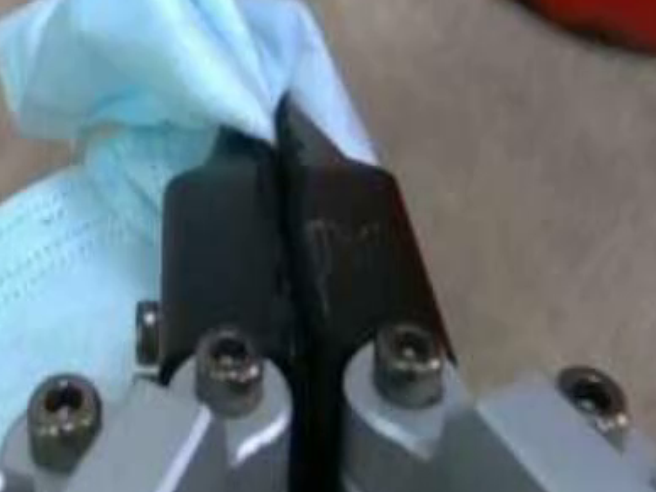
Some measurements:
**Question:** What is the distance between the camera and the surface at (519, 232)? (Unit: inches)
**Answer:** Its depth is about 14.1 inches.

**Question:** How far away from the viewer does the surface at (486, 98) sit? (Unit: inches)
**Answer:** About 15.3 inches from the camera.

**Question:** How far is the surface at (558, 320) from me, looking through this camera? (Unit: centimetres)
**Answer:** Its depth is about 34.4 centimetres.

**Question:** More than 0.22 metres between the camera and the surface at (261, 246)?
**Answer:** no

